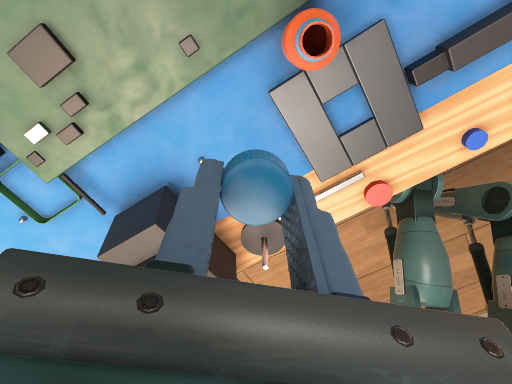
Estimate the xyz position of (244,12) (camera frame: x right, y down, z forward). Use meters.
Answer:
(-0.011, -0.172, 0.296)

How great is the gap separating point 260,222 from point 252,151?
1.24 inches

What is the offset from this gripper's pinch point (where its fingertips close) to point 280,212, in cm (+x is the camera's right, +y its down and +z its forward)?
(1.2, 1.2, -1.7)

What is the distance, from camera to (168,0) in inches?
11.41

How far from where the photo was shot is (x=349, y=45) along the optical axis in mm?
317

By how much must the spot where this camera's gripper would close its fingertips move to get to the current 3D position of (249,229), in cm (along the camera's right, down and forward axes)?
(-0.8, 5.7, 29.1)

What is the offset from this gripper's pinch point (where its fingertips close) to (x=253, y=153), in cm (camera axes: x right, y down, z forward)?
(0.0, -1.3, -2.1)

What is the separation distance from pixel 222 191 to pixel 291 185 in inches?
1.15

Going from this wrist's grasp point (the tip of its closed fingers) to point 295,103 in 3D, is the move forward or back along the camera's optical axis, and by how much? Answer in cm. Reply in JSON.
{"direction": "forward", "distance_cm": 19.3}

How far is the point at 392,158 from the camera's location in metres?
0.40

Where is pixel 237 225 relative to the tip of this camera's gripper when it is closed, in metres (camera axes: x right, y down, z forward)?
(-0.026, 0.052, 0.297)

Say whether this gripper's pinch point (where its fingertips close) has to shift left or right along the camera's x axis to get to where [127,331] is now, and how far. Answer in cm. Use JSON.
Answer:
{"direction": "left", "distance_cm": 2.0}

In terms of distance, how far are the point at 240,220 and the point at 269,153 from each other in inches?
1.26

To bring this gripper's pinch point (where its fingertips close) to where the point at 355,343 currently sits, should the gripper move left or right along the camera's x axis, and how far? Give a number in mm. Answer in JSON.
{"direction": "right", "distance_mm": 20}

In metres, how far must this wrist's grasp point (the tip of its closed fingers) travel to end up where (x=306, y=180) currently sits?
0.03

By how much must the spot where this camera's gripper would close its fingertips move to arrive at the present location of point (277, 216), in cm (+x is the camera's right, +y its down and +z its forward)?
(1.1, 1.4, -1.6)

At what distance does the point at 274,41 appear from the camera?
321mm

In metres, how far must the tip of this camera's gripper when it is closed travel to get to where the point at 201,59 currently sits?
0.22

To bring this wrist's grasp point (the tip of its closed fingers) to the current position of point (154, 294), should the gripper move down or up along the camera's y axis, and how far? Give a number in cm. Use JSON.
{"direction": "down", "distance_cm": 2.3}

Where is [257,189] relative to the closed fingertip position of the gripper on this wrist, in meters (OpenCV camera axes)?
(0.002, 0.002, -0.022)
